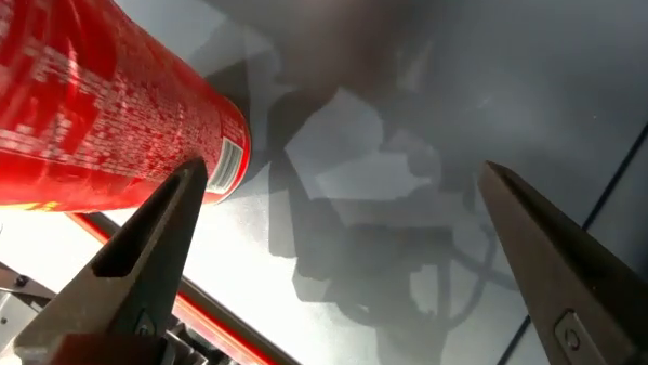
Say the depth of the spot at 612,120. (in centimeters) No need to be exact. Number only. 22
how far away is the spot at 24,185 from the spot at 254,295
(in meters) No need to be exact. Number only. 0.14
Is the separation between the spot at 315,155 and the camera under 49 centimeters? Yes
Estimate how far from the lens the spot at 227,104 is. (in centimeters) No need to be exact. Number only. 19
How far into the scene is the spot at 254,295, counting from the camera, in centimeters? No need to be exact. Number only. 20
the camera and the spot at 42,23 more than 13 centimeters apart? No
